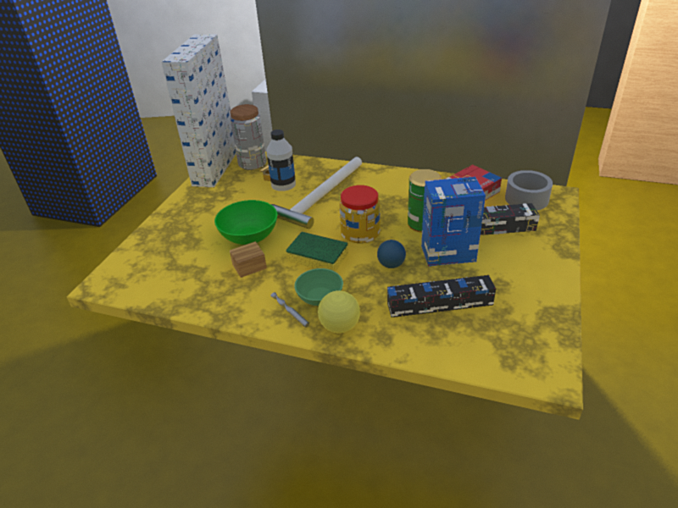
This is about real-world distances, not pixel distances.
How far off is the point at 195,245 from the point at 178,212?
0.495 feet

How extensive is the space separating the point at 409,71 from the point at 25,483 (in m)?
1.626

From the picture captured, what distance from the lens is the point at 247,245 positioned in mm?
1120

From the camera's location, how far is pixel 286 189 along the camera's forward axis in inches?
53.09

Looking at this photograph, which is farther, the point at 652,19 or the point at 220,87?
the point at 652,19

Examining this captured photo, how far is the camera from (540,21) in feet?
4.702

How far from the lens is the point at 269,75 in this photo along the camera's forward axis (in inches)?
69.71

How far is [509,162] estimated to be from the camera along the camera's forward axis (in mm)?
1695

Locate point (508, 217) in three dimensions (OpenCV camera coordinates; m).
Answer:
(0.350, -0.076, 1.148)

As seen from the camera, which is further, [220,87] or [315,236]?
[220,87]

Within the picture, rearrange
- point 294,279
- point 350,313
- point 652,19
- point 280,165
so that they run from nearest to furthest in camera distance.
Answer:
point 350,313, point 294,279, point 280,165, point 652,19

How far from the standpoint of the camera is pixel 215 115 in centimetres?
135.6

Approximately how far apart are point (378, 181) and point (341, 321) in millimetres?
535

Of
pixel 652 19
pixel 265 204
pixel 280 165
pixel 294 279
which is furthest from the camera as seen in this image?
pixel 652 19

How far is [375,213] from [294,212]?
0.644ft

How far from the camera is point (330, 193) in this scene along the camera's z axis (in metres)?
1.331

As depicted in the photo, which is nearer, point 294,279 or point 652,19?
point 294,279

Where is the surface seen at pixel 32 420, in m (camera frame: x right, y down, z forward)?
(-0.972, 0.529, 1.759)

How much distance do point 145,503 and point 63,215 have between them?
160.4cm

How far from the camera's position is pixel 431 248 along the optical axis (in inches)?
42.21

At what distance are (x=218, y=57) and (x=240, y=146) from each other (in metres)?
0.217

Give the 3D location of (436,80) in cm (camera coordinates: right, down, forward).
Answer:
(28.4, -50.6, 161.0)

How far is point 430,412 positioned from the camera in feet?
5.618
